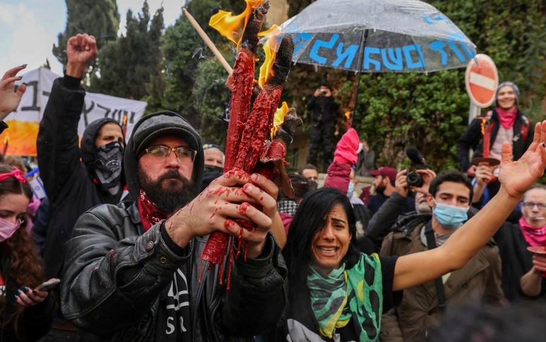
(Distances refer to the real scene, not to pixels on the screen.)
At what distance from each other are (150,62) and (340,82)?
6.01 m

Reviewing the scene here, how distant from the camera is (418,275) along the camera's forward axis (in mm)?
2625

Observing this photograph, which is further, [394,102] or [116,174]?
[394,102]

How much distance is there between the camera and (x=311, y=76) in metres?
13.1

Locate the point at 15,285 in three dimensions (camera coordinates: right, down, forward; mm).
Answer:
(-1358, 605, 2525)

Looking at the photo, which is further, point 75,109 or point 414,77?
point 414,77

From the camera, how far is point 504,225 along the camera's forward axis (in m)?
4.07

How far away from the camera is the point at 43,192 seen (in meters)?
4.60

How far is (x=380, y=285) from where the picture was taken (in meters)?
2.67

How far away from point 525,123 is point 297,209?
402 cm

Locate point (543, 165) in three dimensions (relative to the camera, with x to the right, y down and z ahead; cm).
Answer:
(124, -2, 216)

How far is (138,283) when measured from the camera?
1441 millimetres

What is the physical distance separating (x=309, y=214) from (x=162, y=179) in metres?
1.09

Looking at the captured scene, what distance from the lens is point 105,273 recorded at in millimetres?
1518

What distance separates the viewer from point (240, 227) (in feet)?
4.25

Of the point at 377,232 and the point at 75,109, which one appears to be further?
the point at 377,232

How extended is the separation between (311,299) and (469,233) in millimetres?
923

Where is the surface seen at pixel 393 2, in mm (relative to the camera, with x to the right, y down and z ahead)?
(1184, -1650, 4662)

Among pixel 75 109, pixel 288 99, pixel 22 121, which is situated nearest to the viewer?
pixel 75 109

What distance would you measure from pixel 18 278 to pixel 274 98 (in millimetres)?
1960

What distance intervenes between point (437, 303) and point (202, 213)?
7.98ft

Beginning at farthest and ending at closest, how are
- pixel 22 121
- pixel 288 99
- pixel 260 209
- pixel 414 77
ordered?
pixel 288 99 > pixel 414 77 > pixel 22 121 > pixel 260 209

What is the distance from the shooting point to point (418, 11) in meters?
4.67
